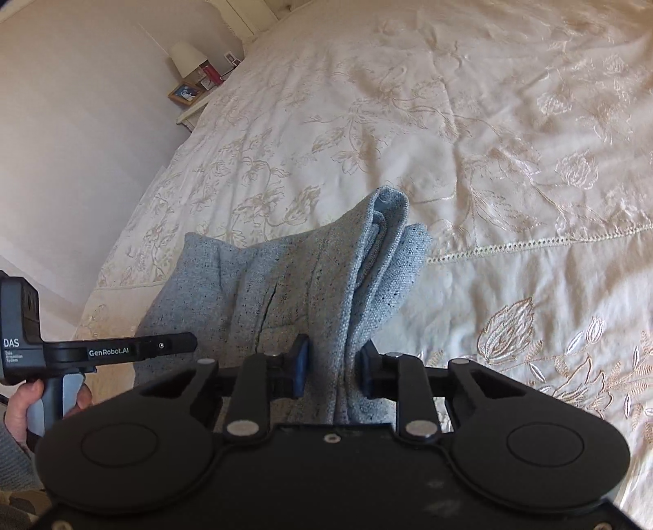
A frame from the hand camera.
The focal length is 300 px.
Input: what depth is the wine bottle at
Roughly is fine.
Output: This photo doesn't show any wine bottle.
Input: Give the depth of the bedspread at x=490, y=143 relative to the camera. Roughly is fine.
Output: It's roughly 26 cm from the lens.
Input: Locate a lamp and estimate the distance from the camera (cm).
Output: x=188, y=57, 147 cm
